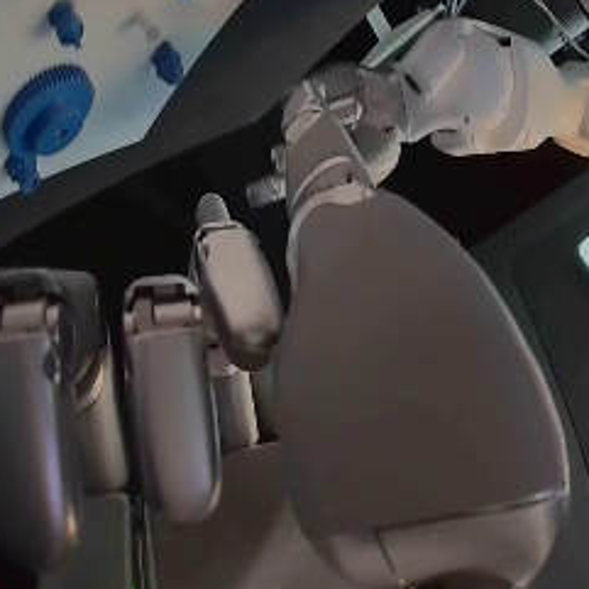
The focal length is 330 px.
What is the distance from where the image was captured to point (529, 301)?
195.1 centimetres

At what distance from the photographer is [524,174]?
2568mm

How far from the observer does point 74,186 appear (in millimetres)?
296

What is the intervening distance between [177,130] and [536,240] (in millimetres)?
2867

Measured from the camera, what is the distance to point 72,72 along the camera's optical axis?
14.7cm

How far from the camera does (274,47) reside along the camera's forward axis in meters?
0.39

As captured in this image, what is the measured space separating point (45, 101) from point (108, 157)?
182 mm

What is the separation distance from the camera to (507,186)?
2647mm

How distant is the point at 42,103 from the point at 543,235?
3.07 m

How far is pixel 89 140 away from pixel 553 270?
2668 mm

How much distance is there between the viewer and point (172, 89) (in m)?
0.28

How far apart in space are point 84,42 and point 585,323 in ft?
7.54

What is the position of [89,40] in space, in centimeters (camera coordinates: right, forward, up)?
(-12.1, 14.4, 11.3)

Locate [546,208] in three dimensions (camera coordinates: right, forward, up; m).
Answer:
(2.301, 2.408, 0.571)

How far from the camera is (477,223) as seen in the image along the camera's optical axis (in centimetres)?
282.2

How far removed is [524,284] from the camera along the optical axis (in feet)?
6.81

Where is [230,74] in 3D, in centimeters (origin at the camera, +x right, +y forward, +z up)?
(-8.3, 37.2, 22.1)

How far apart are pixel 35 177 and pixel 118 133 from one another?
4.47 inches
